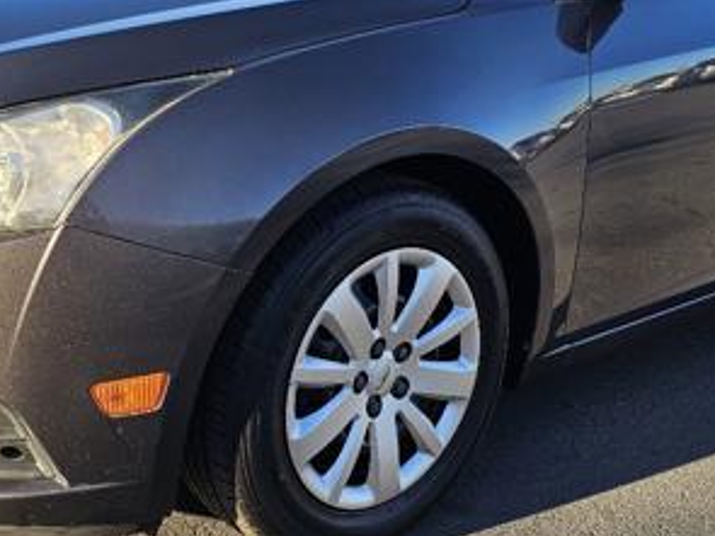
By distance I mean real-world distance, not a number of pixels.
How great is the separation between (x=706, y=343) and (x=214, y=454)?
2.19 metres

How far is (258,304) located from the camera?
2220 millimetres

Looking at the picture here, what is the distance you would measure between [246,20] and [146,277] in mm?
551

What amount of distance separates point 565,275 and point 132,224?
1.15 m

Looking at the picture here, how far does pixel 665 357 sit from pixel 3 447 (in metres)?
2.35

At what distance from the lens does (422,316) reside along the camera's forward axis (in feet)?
8.23

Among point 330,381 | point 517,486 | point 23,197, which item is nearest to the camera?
point 23,197

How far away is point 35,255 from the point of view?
1.94m

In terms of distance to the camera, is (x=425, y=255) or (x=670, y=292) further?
(x=670, y=292)

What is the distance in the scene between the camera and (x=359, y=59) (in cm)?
231

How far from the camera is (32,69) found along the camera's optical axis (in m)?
2.01

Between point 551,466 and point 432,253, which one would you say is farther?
point 551,466

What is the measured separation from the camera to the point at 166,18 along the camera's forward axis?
2.22 meters

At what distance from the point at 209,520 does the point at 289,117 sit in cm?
100

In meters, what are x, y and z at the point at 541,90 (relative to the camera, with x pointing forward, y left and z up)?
(2.60, -0.40, 0.39)

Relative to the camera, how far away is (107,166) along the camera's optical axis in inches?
78.0

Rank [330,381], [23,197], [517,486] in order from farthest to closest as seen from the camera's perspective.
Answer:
[517,486], [330,381], [23,197]

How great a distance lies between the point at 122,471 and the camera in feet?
6.96

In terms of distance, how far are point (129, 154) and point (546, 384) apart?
74.1 inches

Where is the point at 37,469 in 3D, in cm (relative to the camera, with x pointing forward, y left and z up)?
(207, 56, -35)

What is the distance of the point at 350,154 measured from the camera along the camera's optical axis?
224cm

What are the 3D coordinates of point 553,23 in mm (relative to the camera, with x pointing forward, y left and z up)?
(2659, -439, 549)

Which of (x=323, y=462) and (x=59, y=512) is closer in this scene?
(x=59, y=512)
